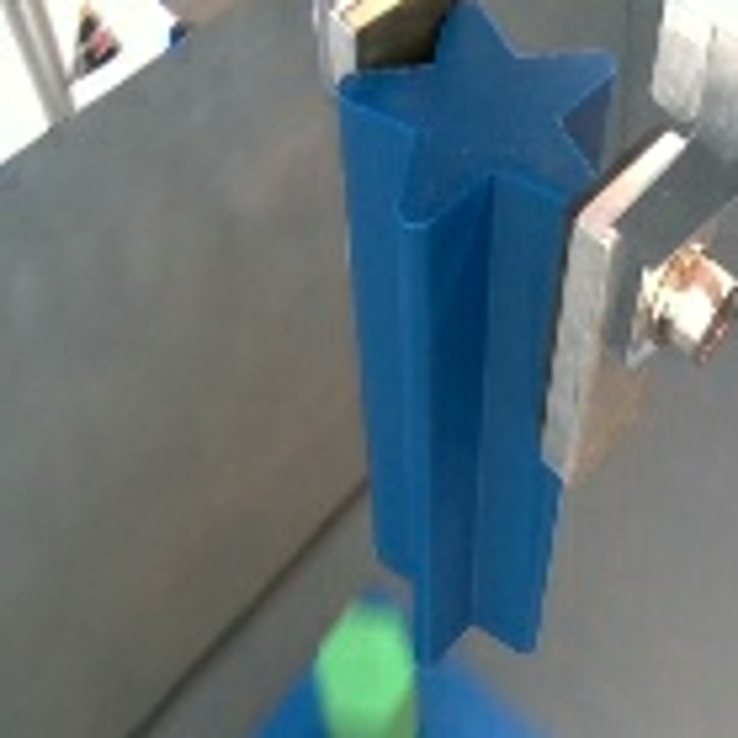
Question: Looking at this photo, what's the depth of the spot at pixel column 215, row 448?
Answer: 17.8 in

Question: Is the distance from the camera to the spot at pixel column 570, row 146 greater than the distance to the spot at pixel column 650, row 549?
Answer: nope

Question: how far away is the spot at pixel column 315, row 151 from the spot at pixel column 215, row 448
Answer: 5.6 in

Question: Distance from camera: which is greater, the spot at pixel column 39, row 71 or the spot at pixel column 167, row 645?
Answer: the spot at pixel column 39, row 71

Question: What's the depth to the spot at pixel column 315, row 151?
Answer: 19.4 in

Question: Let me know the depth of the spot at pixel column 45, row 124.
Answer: 21.6 in

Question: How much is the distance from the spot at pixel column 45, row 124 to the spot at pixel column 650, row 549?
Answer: 16.5 in

